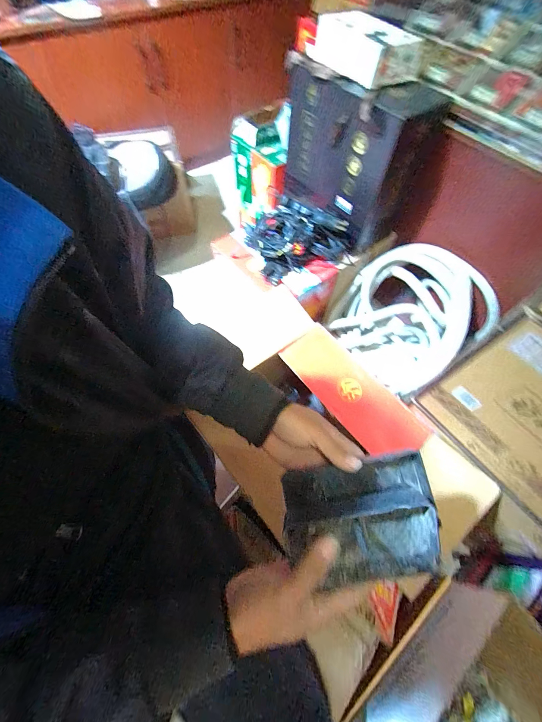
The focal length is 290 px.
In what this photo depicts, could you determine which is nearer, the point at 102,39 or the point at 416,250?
the point at 416,250

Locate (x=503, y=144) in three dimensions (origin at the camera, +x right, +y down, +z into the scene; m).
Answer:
(0.515, -0.481, 0.635)

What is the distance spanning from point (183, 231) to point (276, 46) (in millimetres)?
938

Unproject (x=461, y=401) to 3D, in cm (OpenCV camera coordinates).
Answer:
(35.2, 7.4, 53.3)

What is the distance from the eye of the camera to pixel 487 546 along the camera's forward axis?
2.285ft

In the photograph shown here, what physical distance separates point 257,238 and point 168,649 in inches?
33.38

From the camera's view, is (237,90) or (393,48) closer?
(393,48)

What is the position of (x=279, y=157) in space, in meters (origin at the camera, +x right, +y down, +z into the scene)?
(0.028, -0.664, 0.932)

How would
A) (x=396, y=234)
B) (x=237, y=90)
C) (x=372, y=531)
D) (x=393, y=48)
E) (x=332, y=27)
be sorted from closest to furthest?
(x=372, y=531), (x=393, y=48), (x=332, y=27), (x=396, y=234), (x=237, y=90)

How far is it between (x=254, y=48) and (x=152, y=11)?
1.423 feet

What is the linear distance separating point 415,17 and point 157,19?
998 millimetres

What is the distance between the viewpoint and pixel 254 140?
0.974m

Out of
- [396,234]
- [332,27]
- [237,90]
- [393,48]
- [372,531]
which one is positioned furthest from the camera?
[237,90]

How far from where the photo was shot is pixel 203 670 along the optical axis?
259 millimetres

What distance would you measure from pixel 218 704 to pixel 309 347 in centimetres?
62.9

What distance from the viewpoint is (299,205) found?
2.772 ft

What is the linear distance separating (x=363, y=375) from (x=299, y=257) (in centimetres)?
40.2

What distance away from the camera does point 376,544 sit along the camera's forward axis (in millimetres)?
314

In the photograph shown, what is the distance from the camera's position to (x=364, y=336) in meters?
1.057

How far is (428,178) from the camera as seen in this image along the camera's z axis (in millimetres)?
794

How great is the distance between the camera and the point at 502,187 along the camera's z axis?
704 millimetres

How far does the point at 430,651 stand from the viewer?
0.428 m

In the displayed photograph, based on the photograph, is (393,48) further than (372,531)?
Yes
